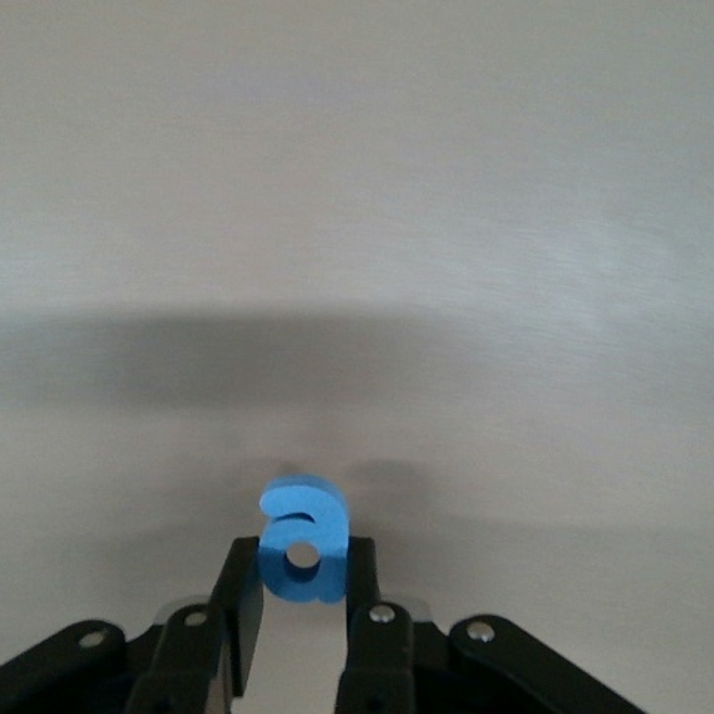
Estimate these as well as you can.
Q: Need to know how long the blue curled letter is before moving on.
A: approximately 32 mm
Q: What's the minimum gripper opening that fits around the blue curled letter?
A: approximately 22 mm
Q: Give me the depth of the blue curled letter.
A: approximately 144 mm
